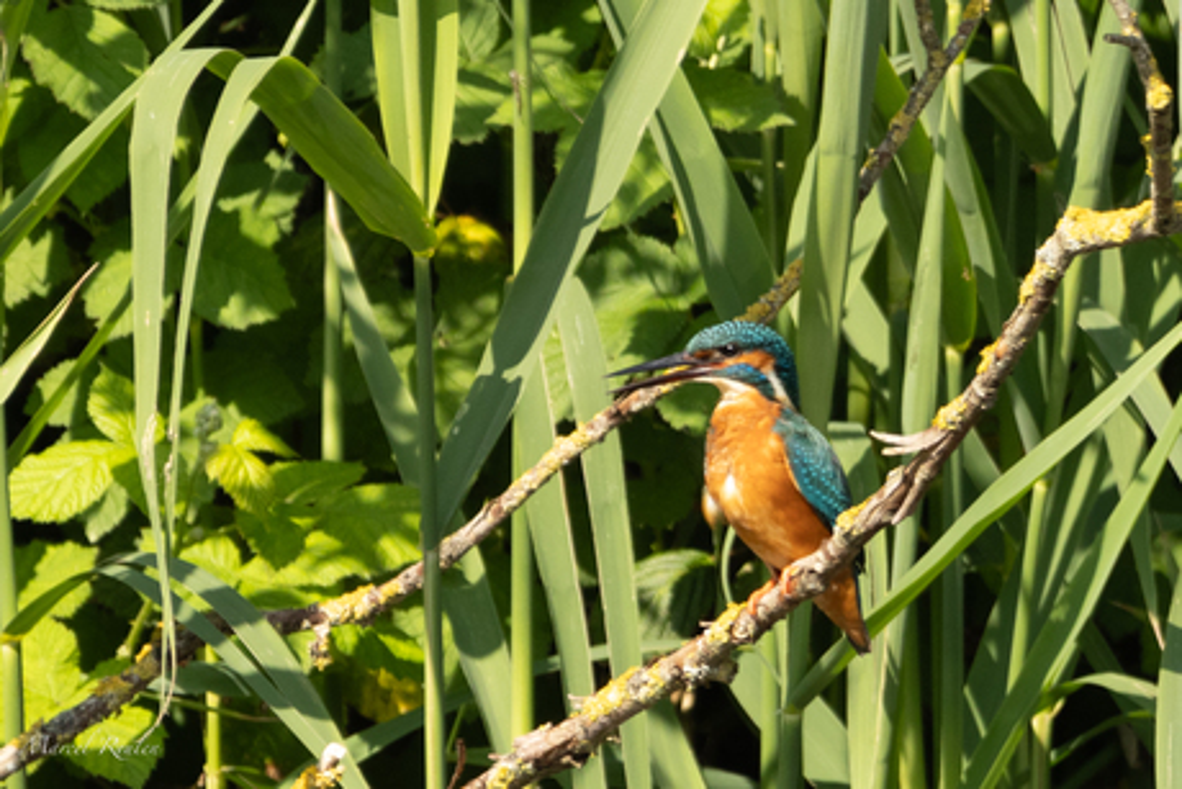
0.1 m: is the kingfisher wider than that?
Answer:
nope
